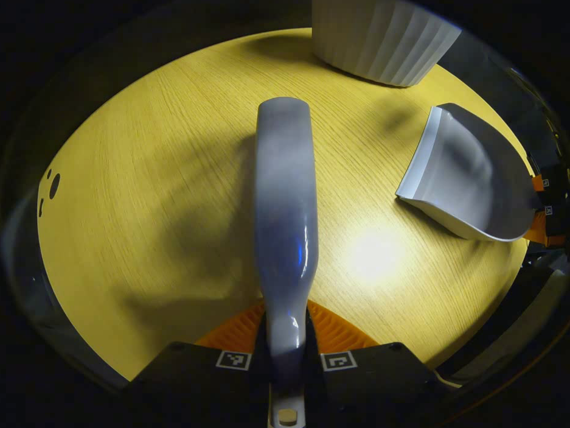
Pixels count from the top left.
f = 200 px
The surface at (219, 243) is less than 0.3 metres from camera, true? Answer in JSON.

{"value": true}

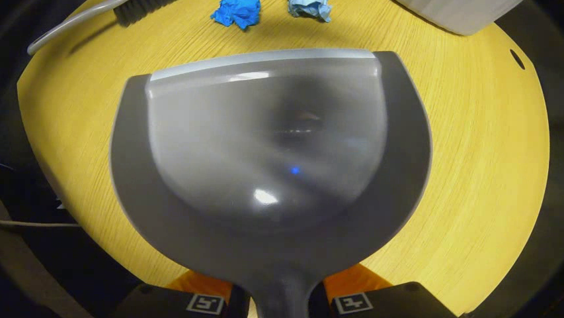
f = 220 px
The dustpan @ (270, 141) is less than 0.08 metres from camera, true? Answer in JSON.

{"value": false}

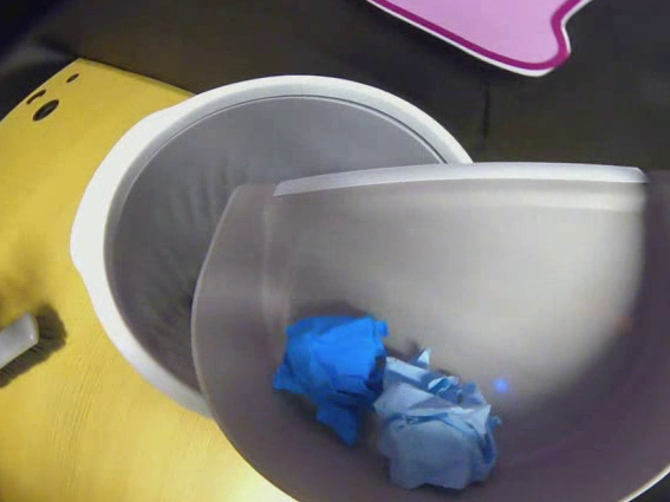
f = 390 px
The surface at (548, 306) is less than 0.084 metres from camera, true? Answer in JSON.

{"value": false}

